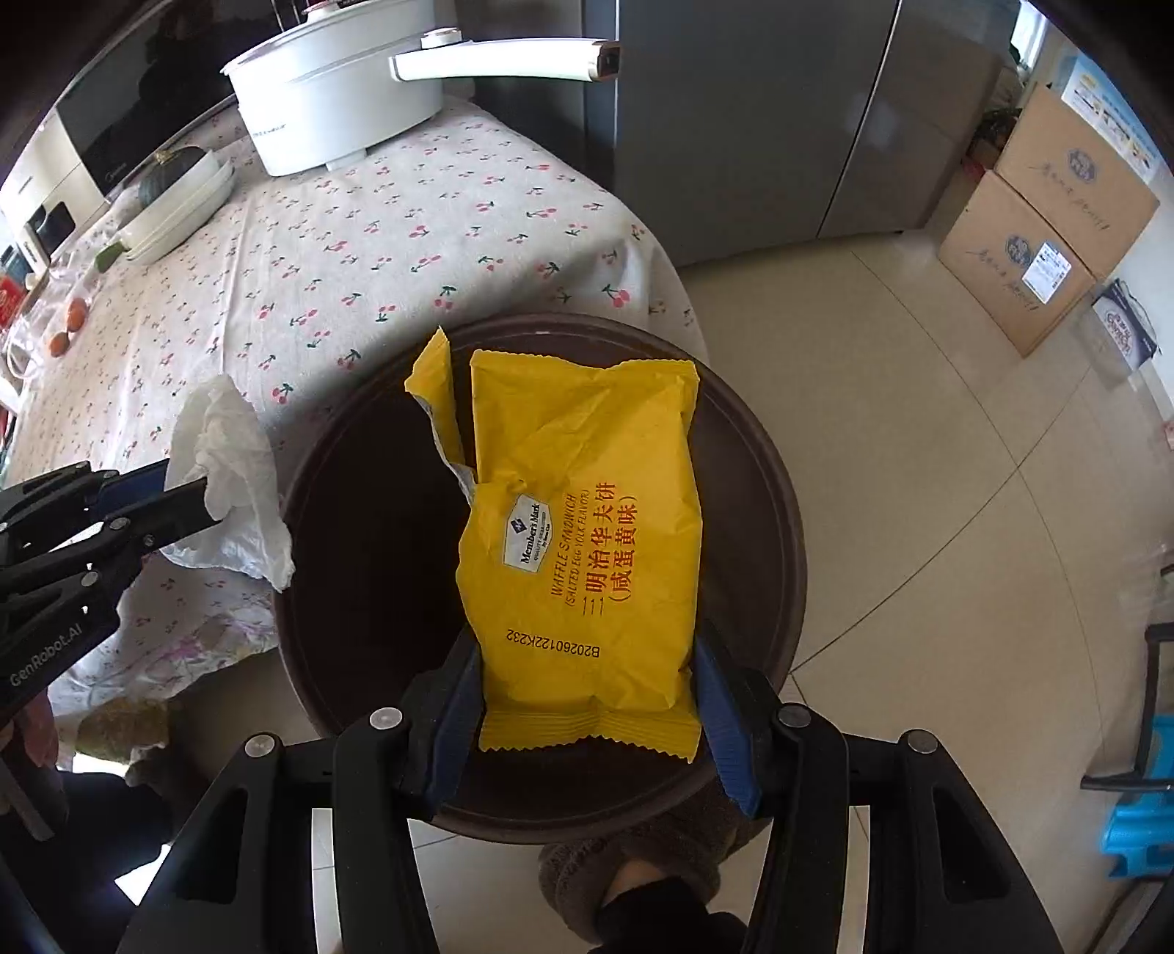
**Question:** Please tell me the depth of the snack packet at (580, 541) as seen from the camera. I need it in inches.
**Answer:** roughly 5.1in

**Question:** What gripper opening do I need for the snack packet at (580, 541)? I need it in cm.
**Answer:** roughly 6.5cm

